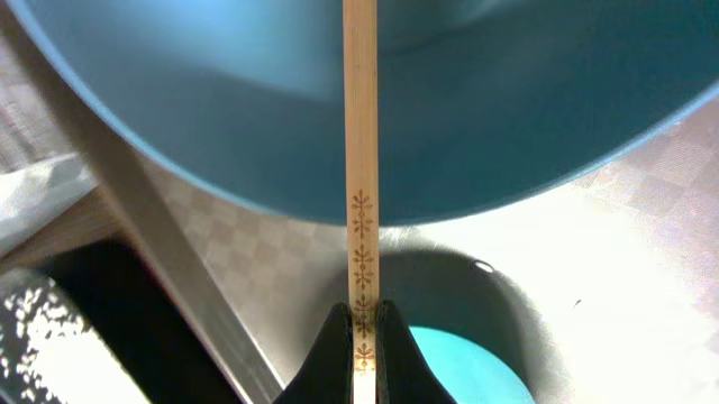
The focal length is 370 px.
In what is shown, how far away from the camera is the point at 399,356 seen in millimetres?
65

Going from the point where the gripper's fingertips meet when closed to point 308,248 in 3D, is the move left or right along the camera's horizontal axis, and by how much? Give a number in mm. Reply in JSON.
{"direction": "left", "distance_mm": 21}

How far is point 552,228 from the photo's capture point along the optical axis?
130 millimetres

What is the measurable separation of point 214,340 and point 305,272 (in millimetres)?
66

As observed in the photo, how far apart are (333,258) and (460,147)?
8.4 cm

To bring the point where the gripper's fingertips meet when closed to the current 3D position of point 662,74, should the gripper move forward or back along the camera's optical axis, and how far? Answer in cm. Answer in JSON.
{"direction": "back", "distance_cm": 2.3}

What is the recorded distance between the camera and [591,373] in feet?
0.48

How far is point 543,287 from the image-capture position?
139 mm

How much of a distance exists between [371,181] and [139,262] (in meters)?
0.17

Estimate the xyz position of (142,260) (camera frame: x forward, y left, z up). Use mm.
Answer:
(196, 116, -33)

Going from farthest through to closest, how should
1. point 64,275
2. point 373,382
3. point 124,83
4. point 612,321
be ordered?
point 64,275, point 612,321, point 124,83, point 373,382

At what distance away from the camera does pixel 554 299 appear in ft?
0.46

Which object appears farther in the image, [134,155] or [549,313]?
[134,155]

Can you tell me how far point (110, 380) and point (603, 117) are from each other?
1.047 feet

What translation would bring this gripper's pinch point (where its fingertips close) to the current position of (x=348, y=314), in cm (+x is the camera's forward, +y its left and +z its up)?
(-0.5, 0.2, 0.6)

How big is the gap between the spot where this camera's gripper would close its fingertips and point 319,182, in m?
0.04

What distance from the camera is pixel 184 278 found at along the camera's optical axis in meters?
0.18

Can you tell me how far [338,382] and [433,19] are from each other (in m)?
0.11

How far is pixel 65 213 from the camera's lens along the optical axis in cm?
20.1

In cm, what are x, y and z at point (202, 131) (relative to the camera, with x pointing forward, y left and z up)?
(11.5, 4.9, 2.2)

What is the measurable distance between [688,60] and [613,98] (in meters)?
0.01

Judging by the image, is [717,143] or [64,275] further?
[64,275]

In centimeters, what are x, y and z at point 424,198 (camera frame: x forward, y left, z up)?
(9.3, -1.7, 0.1)

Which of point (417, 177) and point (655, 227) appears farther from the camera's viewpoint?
point (655, 227)

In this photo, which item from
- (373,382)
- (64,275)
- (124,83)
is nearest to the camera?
(373,382)

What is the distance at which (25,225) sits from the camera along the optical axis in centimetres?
18.7

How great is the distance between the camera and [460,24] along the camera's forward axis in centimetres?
11.3
